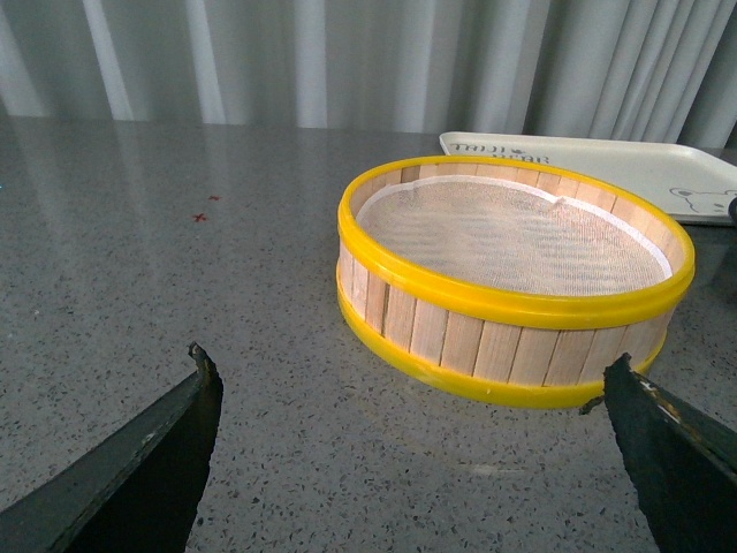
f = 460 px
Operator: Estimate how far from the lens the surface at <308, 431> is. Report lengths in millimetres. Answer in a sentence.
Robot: I'd say 220 millimetres.
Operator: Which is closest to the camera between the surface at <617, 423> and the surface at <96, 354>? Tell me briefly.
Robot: Going with the surface at <617, 423>.
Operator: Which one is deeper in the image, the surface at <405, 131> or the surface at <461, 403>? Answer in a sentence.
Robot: I think the surface at <405, 131>.
